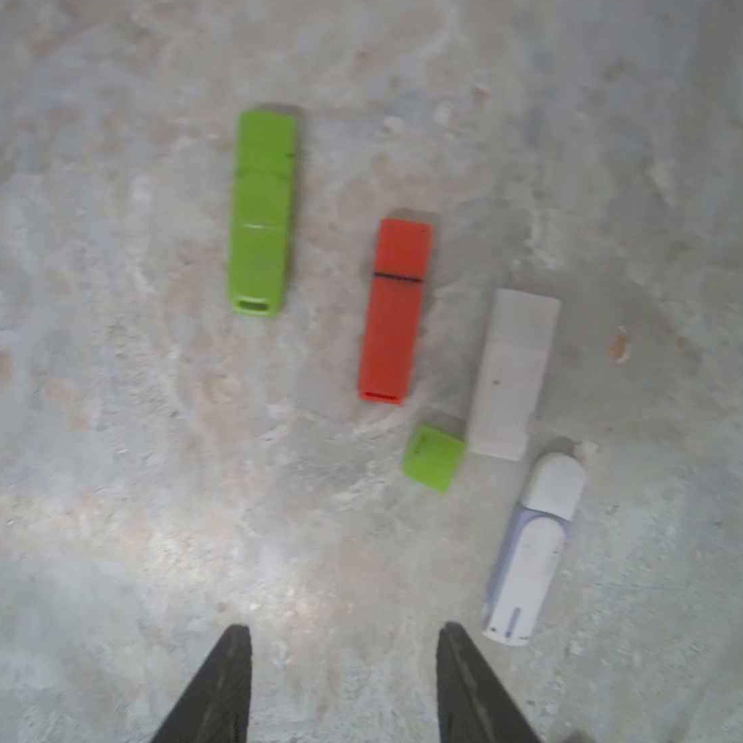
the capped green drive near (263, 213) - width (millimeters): 20
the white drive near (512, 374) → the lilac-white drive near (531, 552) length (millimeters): 59
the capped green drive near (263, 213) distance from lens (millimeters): 145
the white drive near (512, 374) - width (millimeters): 22
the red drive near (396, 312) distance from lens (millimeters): 150
